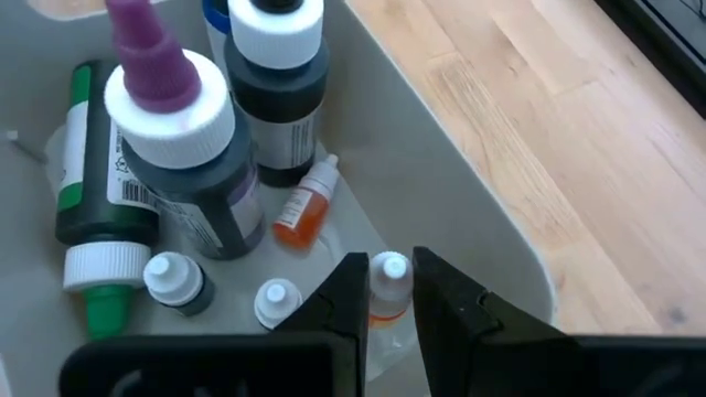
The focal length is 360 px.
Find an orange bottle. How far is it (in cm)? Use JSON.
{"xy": [298, 225], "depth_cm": 15.5}
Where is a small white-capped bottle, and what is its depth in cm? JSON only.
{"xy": [178, 281], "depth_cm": 11.9}
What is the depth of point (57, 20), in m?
0.14
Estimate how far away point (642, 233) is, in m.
0.22
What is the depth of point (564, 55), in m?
0.27
